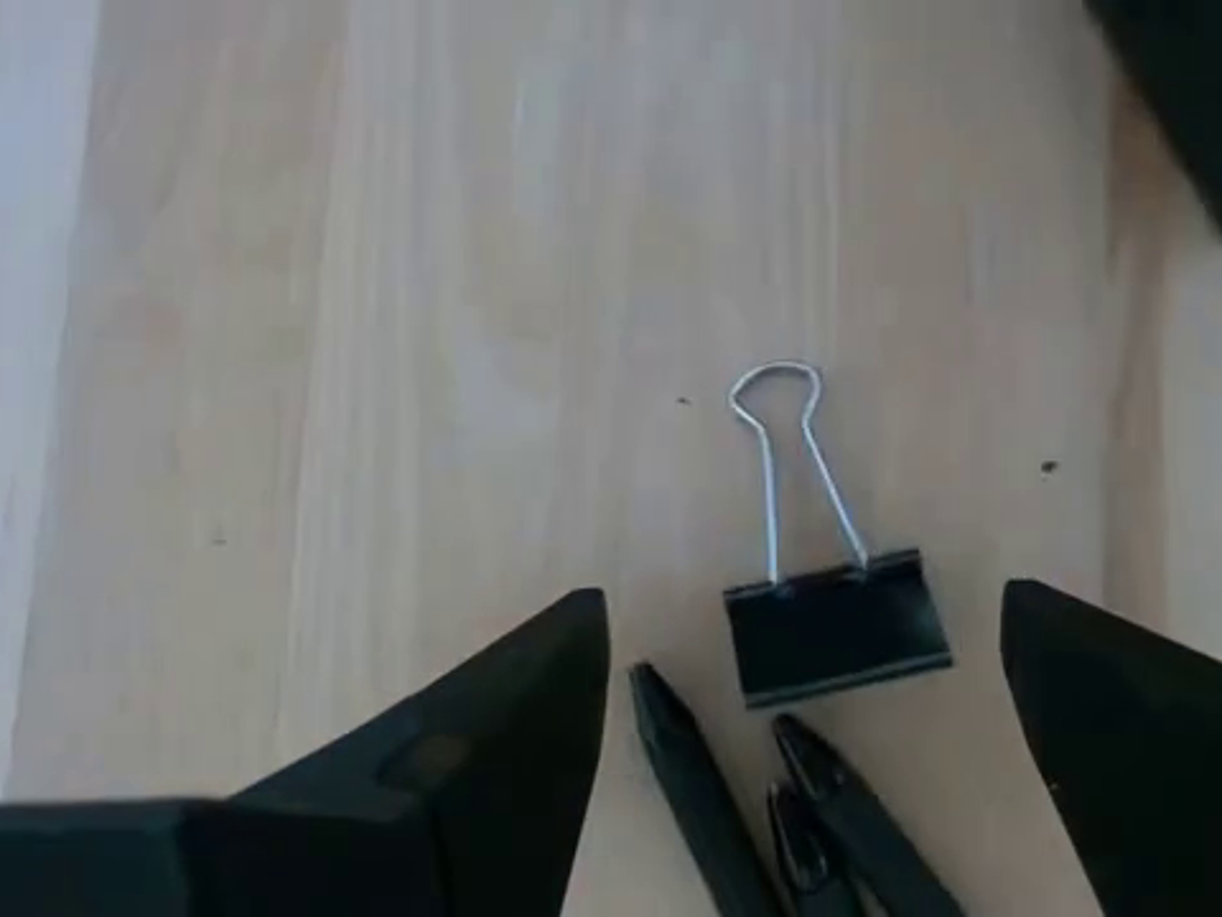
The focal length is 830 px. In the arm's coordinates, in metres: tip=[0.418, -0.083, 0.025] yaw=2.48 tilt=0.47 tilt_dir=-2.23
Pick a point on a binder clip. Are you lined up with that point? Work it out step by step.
Binder clip: at (833, 617)
Going straight down, the gripper lands at: (783, 600)
Error right in the image ≈ 0.008 m
Error up in the image ≈ -0.004 m
Image right, in the arm's axes = (cos(yaw), sin(yaw)) = (cos(2.48), sin(2.48)) = (-0.789, 0.614)
Image up, in the arm's axes = (-sin(yaw), cos(yaw)) = (-0.614, -0.789)
Move = error right * image right + error up * image up = 0.008 * (-0.789, 0.614) + (-0.004) * (-0.614, -0.789) = (-0.004, 0.008) m
New position = tip + move = (0.418, -0.083) + (-0.004, 0.008) = (0.414, -0.075) m
Length of the move = sqrt((-0.004)^2 + 0.008^2) = 0.009 m
Lined up (within 0.02 m)? 0.009 < 0.02, so yes
